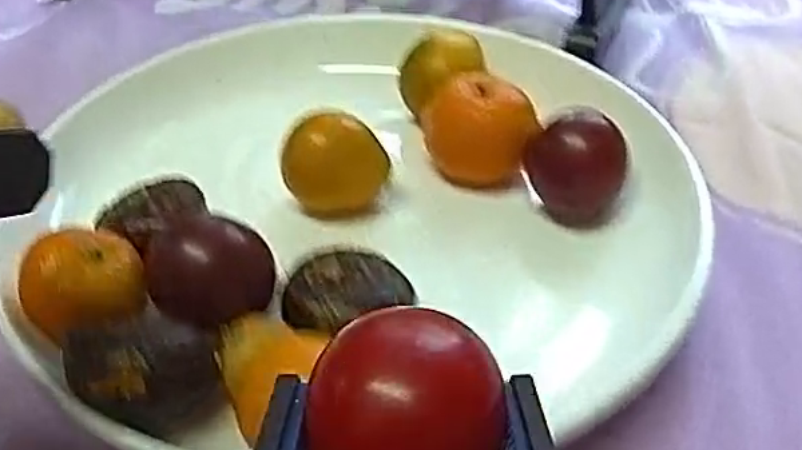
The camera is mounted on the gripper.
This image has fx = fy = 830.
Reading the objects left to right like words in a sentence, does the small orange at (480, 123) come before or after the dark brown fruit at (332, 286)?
after

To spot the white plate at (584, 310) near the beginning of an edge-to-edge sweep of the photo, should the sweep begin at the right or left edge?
right

